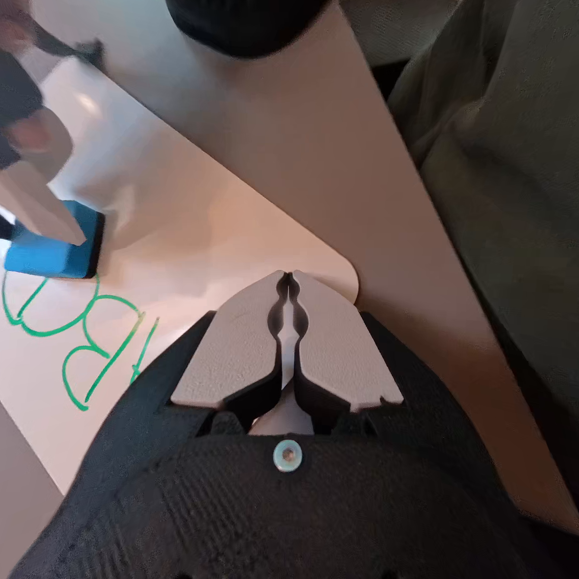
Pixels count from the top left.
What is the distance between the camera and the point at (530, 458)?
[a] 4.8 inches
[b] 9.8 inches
[a] 4.8 inches
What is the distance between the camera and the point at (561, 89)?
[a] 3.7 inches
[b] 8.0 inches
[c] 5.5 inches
[a] 3.7 inches
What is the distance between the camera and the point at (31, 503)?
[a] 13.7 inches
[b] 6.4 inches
[b] 6.4 inches
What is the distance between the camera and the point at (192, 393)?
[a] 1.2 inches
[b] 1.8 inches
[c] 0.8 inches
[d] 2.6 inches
[d] 2.6 inches
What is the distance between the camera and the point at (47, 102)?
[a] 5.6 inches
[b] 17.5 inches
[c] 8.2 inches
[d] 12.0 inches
[c] 8.2 inches
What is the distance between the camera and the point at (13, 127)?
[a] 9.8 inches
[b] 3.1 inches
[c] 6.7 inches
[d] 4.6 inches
[d] 4.6 inches
